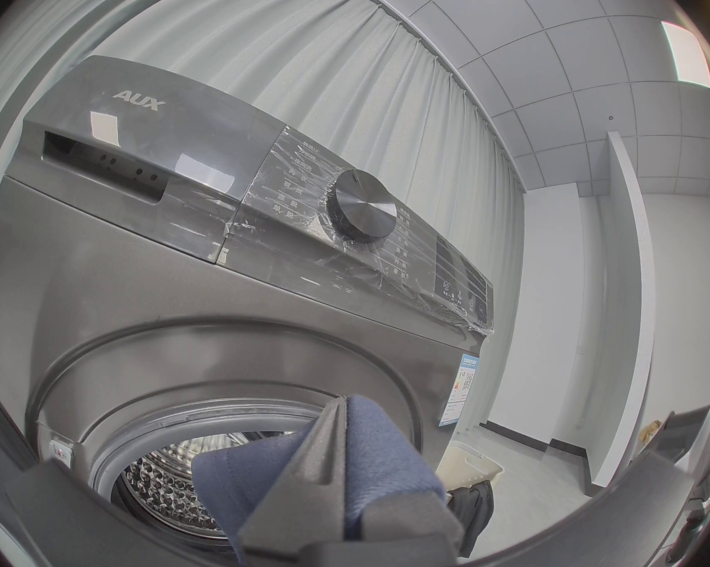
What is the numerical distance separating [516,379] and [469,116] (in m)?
2.596

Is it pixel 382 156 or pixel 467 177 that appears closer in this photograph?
pixel 382 156

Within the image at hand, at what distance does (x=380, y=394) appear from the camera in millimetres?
203

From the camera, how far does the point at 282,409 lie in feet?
0.486

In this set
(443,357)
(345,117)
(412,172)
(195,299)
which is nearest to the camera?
(195,299)

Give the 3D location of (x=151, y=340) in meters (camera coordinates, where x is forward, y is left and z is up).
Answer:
(0.100, 0.128, -0.036)

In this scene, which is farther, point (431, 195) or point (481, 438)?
point (481, 438)

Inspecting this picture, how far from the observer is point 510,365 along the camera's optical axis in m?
1.927

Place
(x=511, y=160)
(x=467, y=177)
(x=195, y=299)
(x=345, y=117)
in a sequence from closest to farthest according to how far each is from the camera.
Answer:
(x=195, y=299)
(x=345, y=117)
(x=467, y=177)
(x=511, y=160)

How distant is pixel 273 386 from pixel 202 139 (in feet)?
0.589

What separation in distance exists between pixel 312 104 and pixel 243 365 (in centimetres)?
99.7

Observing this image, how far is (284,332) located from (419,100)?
1.624 meters

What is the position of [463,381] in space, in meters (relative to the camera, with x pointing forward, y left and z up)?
(0.289, -0.164, -0.146)

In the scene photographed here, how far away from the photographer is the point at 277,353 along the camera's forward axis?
0.486 feet

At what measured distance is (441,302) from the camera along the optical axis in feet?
0.731

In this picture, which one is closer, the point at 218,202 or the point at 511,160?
the point at 218,202

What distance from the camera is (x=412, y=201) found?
40.91 inches

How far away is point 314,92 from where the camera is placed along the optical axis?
0.726 metres

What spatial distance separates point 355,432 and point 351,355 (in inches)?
4.78

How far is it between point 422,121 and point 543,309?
2.145m

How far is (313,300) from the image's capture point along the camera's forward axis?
15.2 cm

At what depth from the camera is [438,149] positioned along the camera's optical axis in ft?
3.909

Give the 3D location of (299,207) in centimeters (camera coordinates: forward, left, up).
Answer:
(13.9, 3.7, 5.2)
